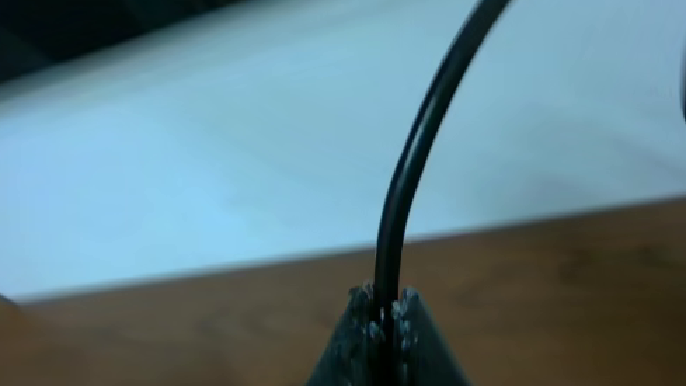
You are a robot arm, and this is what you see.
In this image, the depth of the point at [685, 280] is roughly 487 millimeters.
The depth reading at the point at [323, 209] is 650 millimeters.
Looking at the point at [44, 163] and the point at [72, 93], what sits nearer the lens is the point at [72, 93].
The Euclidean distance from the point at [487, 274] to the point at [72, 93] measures 568 millimeters.
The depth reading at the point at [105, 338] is 807 millimeters.
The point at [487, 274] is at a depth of 595 millimeters.
